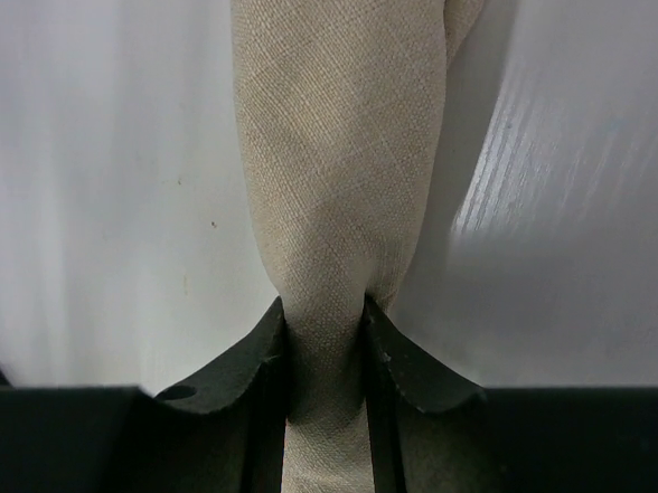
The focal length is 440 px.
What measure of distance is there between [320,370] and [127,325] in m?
0.203

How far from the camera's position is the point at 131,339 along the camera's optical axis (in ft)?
0.911

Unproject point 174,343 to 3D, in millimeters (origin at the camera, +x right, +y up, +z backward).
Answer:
(-87, -55, -247)

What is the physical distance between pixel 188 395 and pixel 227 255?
0.129 meters

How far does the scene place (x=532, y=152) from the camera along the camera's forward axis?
11.0cm

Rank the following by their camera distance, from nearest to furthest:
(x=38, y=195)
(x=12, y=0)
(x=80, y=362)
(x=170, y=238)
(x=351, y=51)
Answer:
(x=351, y=51) → (x=170, y=238) → (x=12, y=0) → (x=38, y=195) → (x=80, y=362)

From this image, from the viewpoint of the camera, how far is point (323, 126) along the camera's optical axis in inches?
4.15

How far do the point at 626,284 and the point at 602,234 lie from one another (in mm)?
13

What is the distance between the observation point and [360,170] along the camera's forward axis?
0.108m

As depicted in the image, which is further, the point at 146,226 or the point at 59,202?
the point at 59,202

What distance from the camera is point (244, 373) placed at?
0.273ft

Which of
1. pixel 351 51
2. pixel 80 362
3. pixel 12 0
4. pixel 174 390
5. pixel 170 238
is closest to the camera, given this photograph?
pixel 174 390

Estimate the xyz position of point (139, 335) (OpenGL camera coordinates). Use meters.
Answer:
(-0.117, -0.055, -0.270)

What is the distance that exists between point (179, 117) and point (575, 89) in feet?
0.511

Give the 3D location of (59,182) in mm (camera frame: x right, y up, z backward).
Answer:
(-176, 42, -285)

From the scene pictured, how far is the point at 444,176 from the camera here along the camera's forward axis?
125 millimetres

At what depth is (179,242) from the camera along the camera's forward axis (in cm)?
21.7

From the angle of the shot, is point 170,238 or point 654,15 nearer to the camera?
point 654,15

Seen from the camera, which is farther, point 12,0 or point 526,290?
point 12,0

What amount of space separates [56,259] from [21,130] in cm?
9.4

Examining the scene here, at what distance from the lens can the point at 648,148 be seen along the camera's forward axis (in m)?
0.095

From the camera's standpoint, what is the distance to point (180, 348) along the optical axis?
243 millimetres

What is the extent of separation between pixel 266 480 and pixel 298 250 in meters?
0.054
